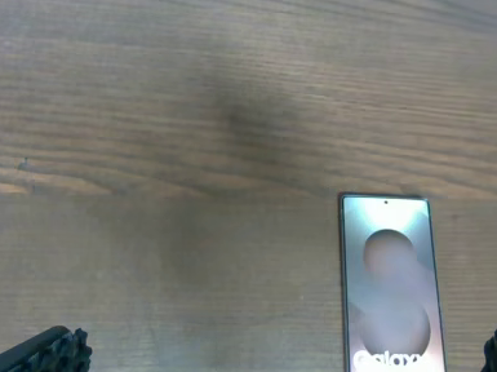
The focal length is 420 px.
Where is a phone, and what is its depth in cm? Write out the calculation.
Location: (395, 358)
Edges: (344, 302), (438, 298)
Span in the image = √((438 − 344)² + (302 − 298)²) = 94 px
True span ≈ 7.7 cm
Depth = focal length × true span ÷ span in the image = 420 × 7.7 ÷ 94 = 34.4 cm
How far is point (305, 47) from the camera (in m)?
0.40
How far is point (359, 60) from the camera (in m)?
0.41
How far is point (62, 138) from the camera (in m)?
0.34
